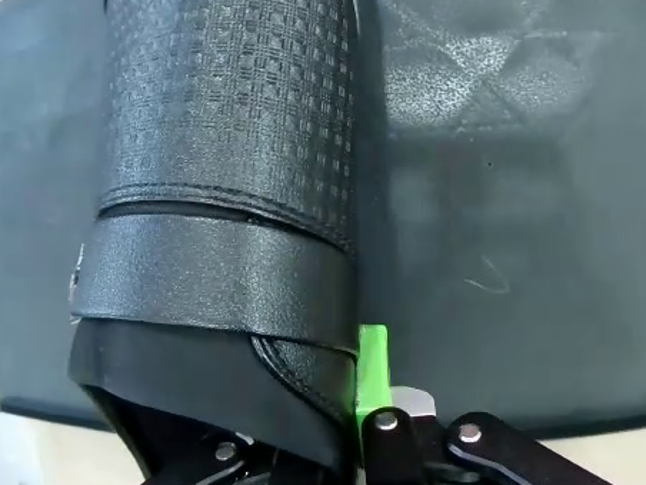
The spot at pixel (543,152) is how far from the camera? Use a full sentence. The camera depth at the spot at pixel (543,152) is 0.188 m.
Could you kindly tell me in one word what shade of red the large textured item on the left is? Black
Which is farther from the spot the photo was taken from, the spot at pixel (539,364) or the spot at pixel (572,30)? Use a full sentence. As for the spot at pixel (539,364) and the spot at pixel (572,30), the farther away is the spot at pixel (539,364).
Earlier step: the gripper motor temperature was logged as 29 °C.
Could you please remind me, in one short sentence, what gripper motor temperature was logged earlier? The gripper motor temperature was logged as 29 °C.
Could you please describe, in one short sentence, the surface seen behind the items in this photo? It is a smooth, dark grey surface with some shiny reflections and a pale area beyond its lower edge.
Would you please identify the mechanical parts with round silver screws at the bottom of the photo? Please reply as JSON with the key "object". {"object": "gripper"}
